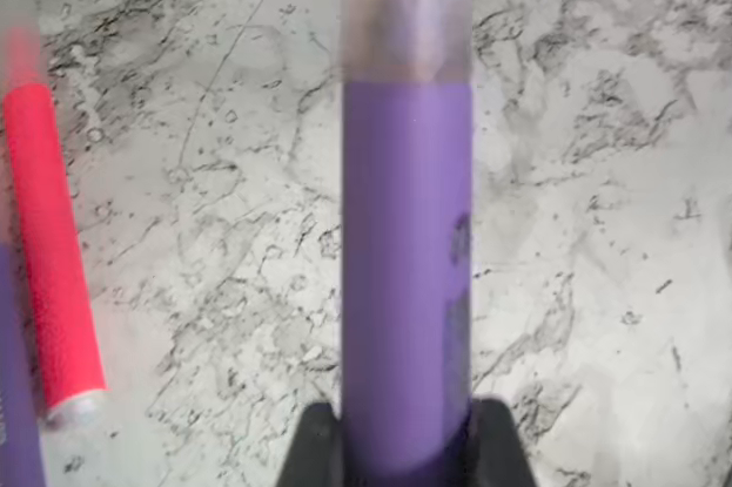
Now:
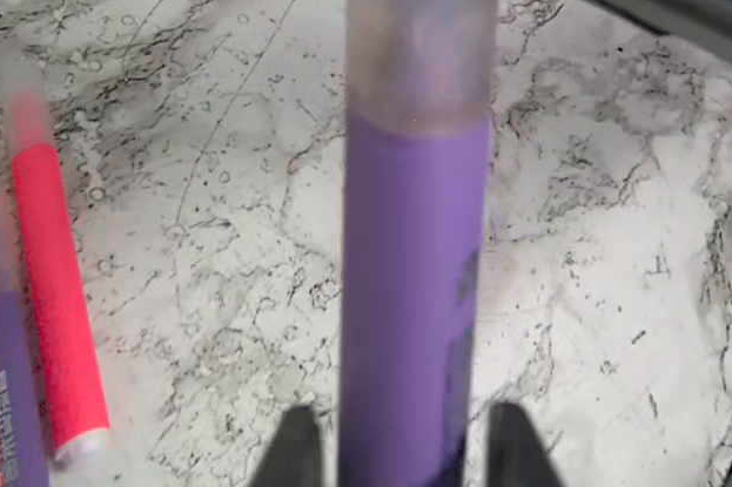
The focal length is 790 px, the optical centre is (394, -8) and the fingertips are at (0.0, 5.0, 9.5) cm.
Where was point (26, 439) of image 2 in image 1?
[15, 400]
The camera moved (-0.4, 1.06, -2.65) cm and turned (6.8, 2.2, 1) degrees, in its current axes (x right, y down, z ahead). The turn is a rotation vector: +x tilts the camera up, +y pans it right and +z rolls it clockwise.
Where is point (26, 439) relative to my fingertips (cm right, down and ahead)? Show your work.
Same point in image 1: (15, 400)
Lens distortion: small
With the camera's turn undone = (15, 400) rotated by (-6.8, -2.2, -1) degrees = (-44, 545)
Disparity in y = 545 - 439 = 106 px
Pixels from centre = 545 - (-8) = 553 px
Depth = (focal length · move down - pixels from centre · move ahead) / disparity = (790 · 1.06 - 553 · (-2.65)) / 106 = (837.4 - (-1465.45)) / 106 = 2302.85 / 106 = 21.7 cm
Right of the camera ≈ -10.2 cm
Down from the camera ≈ 11.5 cm
Offset = (right, down, depth) - fingertips = (-10.2, 11.5, 21.7) - (0.0, 5.0, 9.5) = (-10.2, 6.5, 12.2) cm
If I closed now, would that point be between the fingertips? no
